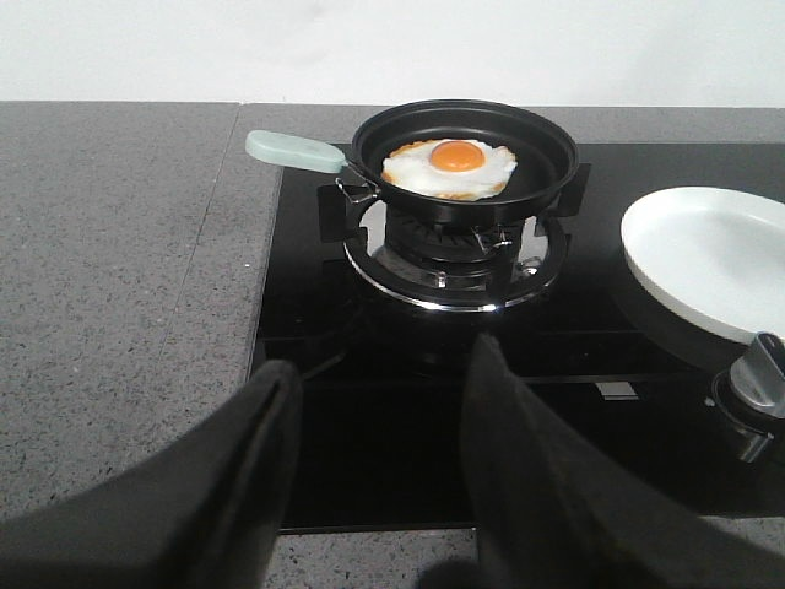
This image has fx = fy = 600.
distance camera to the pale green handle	14.7 inches.
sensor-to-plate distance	19.1 inches.
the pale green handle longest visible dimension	2.5 inches.
